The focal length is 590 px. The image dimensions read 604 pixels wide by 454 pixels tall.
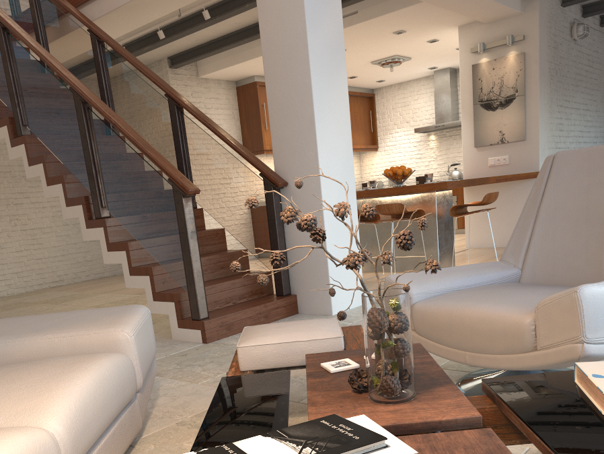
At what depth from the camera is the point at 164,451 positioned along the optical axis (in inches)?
85.9

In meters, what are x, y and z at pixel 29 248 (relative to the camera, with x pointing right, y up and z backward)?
(-4.00, -0.31, -8.63)

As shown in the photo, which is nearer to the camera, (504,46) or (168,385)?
(168,385)

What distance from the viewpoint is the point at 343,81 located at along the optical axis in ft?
15.6

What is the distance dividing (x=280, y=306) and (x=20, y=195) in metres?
5.69

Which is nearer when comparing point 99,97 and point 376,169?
point 99,97

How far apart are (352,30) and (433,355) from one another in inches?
216

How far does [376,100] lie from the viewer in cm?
1216

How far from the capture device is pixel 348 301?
15.4 feet

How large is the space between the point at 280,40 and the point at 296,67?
24 cm

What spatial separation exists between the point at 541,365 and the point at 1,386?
5.98 feet

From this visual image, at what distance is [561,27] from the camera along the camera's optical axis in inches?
320

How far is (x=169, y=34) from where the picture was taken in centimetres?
752

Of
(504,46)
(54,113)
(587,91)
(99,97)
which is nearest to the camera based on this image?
(54,113)

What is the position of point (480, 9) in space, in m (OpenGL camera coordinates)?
(1.99, 2.38, -7.20)

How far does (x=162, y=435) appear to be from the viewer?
2.36 meters

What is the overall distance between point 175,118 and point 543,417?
450cm

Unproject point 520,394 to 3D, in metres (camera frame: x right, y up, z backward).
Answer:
(0.58, -0.44, -1.52)

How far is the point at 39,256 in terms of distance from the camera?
873 centimetres

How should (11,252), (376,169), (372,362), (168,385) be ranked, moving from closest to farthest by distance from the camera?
(372,362) → (168,385) → (11,252) → (376,169)

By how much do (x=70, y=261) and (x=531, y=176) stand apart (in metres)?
6.68

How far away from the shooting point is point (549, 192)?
9.34ft

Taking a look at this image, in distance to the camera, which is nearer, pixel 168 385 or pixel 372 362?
pixel 372 362
